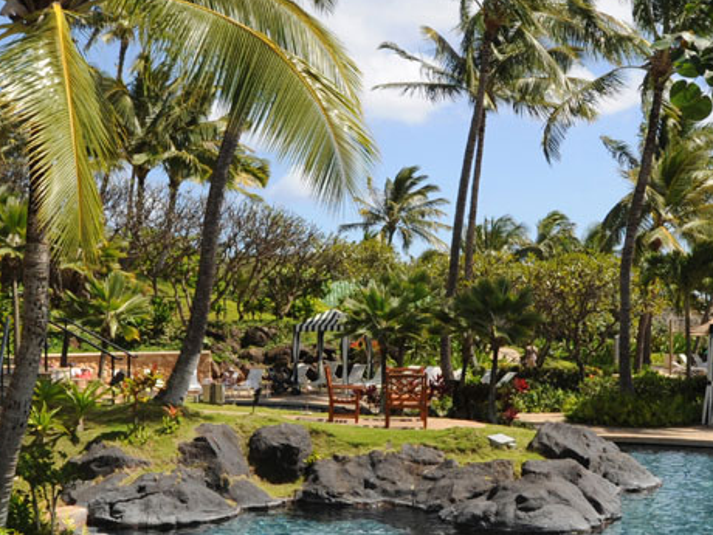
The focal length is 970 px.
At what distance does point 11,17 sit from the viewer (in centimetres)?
1027

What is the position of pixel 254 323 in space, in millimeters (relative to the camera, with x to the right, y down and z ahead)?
(-4101, 2301, 39463)

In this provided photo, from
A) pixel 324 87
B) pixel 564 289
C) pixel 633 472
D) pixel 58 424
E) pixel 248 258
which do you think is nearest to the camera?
pixel 324 87

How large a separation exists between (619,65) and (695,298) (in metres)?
13.4

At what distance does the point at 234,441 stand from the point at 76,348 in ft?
36.2

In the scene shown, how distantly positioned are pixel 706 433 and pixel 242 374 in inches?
552

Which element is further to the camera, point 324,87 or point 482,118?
point 482,118

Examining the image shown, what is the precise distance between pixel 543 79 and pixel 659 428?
11.5m

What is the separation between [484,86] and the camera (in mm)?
26839

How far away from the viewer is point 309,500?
16.1 metres

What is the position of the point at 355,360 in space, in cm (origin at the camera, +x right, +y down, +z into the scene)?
(-1, 313, 3228)

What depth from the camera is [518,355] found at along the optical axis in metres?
45.7

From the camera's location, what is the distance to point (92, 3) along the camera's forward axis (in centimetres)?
1026

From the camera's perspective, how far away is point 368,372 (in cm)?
2545

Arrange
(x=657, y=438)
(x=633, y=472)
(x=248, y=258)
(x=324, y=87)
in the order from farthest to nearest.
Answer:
1. (x=248, y=258)
2. (x=657, y=438)
3. (x=633, y=472)
4. (x=324, y=87)

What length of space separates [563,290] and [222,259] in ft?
46.4

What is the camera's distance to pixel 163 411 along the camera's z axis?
17.4 m

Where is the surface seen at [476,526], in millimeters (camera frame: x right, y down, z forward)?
(1870, 4024, 14740)

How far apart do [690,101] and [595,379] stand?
999 inches

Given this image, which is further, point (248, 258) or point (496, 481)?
point (248, 258)

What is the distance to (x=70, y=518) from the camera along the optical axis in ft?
40.1

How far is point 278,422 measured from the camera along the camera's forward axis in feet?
58.7

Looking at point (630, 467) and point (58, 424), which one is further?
point (630, 467)
